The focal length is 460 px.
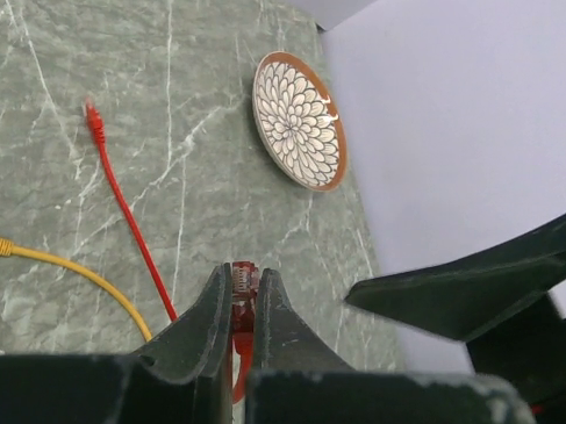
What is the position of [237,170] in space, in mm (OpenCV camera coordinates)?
(-56, -51, 558)

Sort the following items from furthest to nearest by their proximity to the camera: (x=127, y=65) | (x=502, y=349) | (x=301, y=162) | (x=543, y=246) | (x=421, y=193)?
(x=421, y=193) → (x=301, y=162) → (x=127, y=65) → (x=502, y=349) → (x=543, y=246)

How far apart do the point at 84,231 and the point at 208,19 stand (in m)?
0.347

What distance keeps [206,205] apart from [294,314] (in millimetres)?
412

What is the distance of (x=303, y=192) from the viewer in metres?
0.658

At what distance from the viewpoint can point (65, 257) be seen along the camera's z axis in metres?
0.365

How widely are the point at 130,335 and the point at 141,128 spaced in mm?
206

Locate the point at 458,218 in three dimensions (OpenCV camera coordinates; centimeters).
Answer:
(28.4, 1.2, 74.3)

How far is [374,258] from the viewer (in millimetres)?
773

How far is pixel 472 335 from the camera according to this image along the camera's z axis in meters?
0.226

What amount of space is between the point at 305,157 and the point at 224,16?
22.2cm

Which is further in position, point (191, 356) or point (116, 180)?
point (116, 180)

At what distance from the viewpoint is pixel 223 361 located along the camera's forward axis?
0.078m

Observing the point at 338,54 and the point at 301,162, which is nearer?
the point at 301,162

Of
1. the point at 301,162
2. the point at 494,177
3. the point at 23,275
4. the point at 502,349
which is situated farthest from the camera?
the point at 494,177

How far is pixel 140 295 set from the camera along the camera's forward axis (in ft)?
1.340

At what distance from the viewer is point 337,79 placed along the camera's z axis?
86.2 centimetres

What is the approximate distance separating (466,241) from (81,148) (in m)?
0.589

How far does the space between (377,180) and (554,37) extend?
0.333 m

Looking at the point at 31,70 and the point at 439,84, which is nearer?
the point at 31,70

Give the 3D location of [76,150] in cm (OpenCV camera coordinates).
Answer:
(-18.3, -5.5, 39.8)

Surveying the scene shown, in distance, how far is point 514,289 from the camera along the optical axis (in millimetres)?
202

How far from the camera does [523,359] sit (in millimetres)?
206
